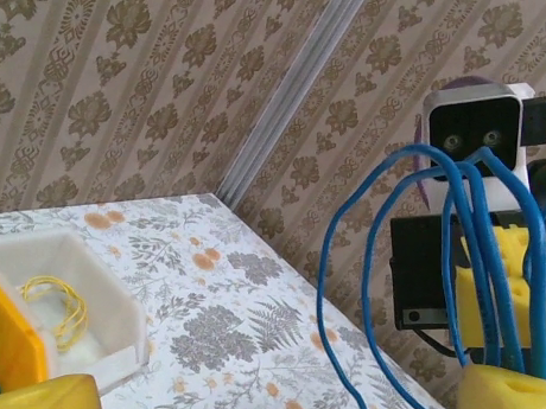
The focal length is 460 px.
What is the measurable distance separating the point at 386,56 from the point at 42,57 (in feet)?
1.937

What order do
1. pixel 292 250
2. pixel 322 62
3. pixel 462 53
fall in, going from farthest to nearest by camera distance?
pixel 292 250 → pixel 322 62 → pixel 462 53

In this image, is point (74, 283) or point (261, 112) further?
point (261, 112)

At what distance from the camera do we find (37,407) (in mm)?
75

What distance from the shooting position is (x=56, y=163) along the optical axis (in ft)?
2.066

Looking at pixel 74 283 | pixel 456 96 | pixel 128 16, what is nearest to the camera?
pixel 456 96

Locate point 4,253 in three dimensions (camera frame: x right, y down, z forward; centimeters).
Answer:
(-27.8, 5.0, 46.9)

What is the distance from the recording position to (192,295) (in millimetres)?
684

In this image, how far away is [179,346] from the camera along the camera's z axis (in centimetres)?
58.4

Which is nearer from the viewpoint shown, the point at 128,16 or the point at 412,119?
the point at 128,16

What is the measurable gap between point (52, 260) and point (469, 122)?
1.561ft

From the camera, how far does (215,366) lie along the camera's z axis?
590mm

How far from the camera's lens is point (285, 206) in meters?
0.991

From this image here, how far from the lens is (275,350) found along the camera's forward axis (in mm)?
685

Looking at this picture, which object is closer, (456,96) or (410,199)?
(456,96)

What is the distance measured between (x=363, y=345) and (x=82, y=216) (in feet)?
1.745

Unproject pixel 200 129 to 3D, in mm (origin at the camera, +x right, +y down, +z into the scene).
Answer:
(-132, -134, 836)

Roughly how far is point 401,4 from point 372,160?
0.282m

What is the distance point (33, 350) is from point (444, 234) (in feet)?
1.136

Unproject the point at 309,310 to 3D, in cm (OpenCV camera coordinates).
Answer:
(6.5, 19.1, 83.2)

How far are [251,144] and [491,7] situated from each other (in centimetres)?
49.8

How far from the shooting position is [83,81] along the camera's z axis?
581 millimetres

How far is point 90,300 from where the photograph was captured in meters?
0.518
